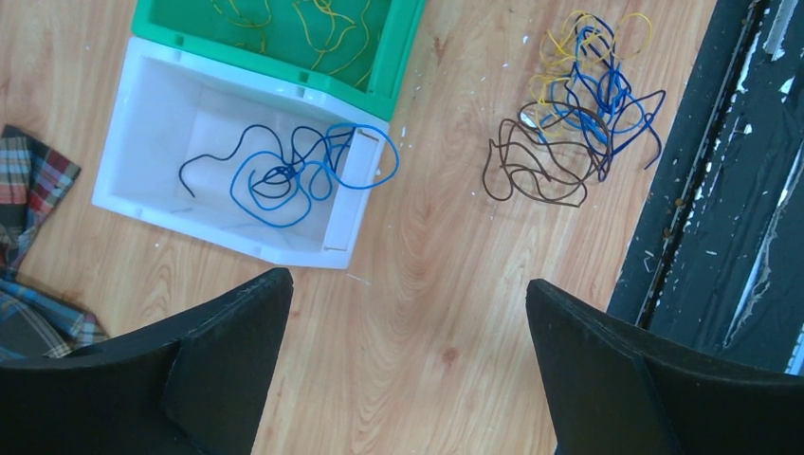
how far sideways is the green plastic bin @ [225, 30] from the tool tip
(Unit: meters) Left by 0.160 m
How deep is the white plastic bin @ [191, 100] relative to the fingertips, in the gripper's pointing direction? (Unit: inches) 8.5 in
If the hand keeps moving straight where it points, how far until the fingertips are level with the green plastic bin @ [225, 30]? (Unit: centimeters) 26.6 cm
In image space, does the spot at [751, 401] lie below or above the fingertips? Below
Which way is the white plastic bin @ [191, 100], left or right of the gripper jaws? Left
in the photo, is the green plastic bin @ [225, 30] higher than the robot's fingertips Yes
